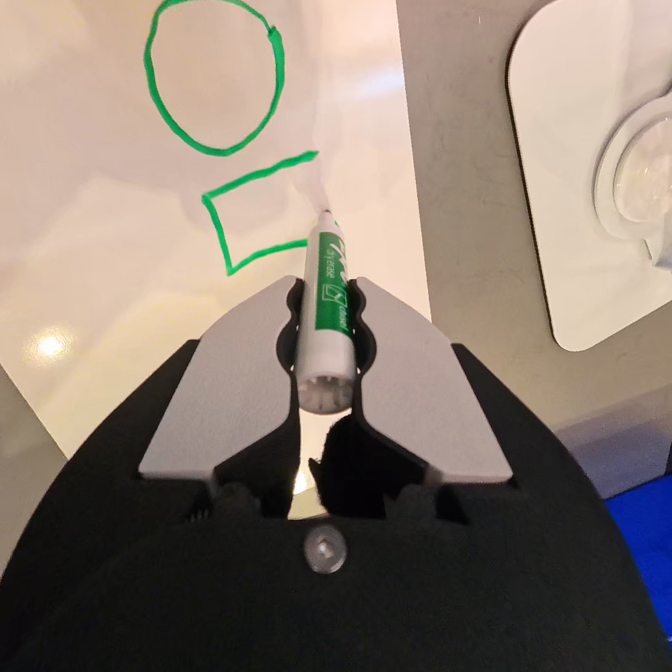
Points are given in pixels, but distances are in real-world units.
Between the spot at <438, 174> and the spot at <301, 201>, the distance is 8.0 cm.
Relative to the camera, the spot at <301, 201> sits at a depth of 17.7 cm.
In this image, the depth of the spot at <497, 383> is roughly 8.6 cm.
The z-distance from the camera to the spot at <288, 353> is 10.4 cm.
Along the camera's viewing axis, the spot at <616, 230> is 23.5 cm out.
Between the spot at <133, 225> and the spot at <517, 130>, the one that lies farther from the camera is the spot at <517, 130>.
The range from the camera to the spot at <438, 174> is 19.2 cm.
